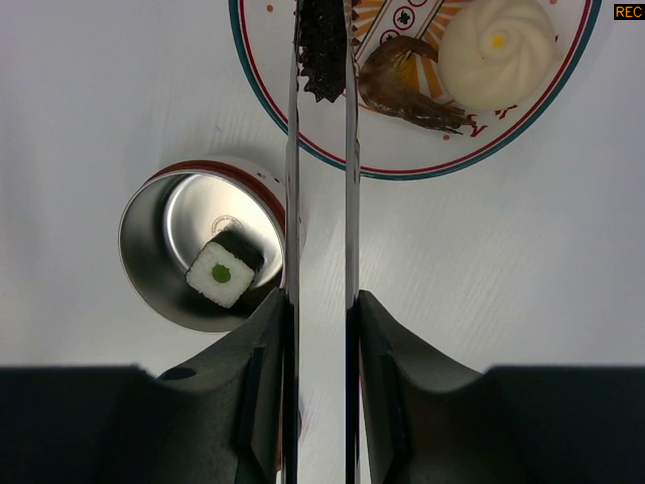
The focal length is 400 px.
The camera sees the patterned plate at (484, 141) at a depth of twenty-four centimetres.
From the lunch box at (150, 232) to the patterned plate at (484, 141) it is twenty-three centimetres.
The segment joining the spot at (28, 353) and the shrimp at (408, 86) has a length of forty centimetres.
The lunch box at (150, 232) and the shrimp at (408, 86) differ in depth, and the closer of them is the shrimp.
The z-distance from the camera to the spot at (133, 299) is thirty-three centimetres.
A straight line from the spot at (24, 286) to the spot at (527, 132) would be forty-one centimetres long.
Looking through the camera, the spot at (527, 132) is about twenty-five centimetres away.
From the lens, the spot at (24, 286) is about thirty-four centimetres away.
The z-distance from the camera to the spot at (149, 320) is thirty-three centimetres.
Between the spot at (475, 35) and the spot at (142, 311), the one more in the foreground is the spot at (475, 35).
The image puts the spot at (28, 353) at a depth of thirty-six centimetres.
